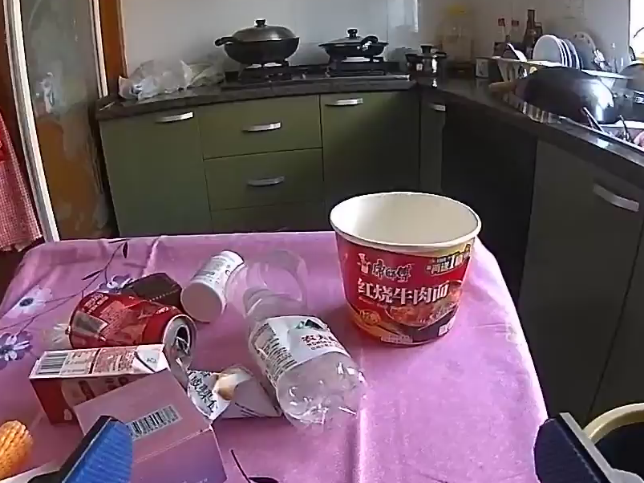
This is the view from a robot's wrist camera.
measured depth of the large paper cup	0.419 metres
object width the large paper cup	0.109 metres
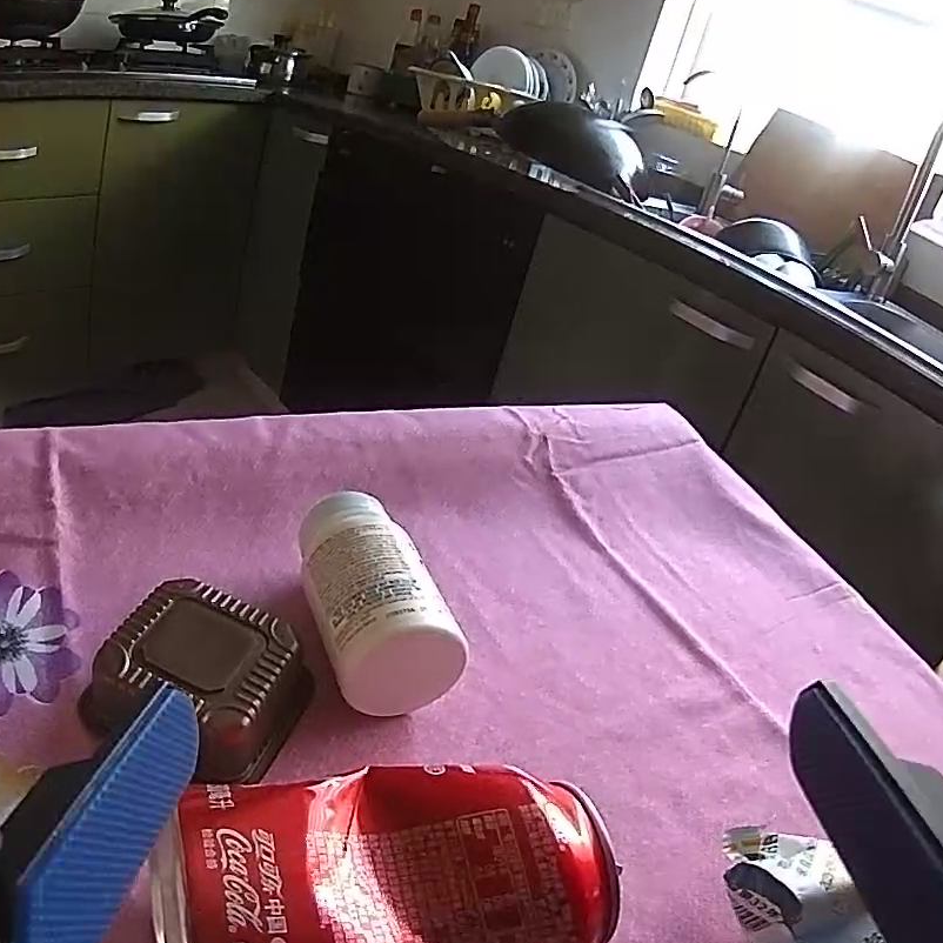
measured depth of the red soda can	0.147 metres
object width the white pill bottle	0.043 metres
